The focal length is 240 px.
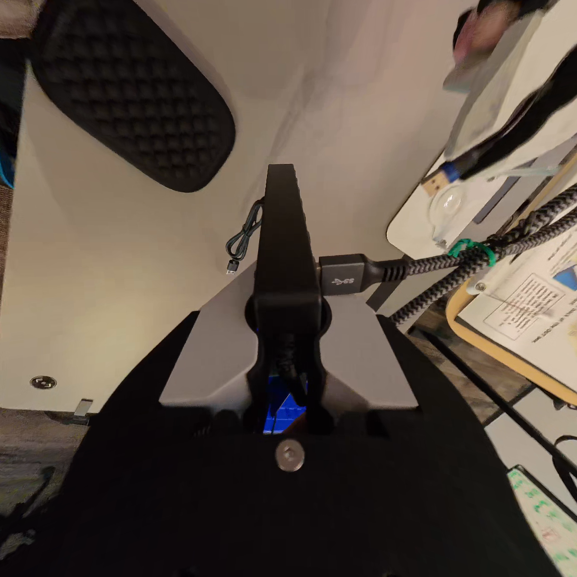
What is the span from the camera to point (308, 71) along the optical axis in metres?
0.30

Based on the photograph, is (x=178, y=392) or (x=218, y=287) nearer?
(x=178, y=392)

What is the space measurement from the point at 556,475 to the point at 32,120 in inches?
194.69

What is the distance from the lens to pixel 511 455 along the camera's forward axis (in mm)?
3239

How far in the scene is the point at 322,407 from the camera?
76mm

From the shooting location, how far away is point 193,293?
1.347 ft

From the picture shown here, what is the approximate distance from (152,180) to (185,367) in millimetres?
323

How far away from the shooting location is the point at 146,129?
270mm

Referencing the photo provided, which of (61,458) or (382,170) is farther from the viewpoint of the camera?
(61,458)

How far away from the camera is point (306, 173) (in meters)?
0.36

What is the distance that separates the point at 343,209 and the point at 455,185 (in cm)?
21.2

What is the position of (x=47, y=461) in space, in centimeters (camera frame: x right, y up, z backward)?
(-157.5, -113.0, -157.9)

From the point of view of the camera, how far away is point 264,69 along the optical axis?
284 millimetres

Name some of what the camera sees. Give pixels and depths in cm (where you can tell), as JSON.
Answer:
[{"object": "instruction board", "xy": [515, 312], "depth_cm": 32.2}, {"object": "black USB hub", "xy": [282, 243], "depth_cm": 9.7}, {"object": "grey plug", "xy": [342, 274], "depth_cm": 9.5}, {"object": "small coiled cable", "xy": [243, 237]}, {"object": "braided cable", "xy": [437, 265]}]

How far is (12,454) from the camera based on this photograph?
1461mm

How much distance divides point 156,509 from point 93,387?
558 millimetres

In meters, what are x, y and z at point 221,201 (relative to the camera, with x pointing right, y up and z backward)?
(-0.096, 0.125, -0.347)

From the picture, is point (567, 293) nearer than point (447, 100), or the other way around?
point (567, 293)
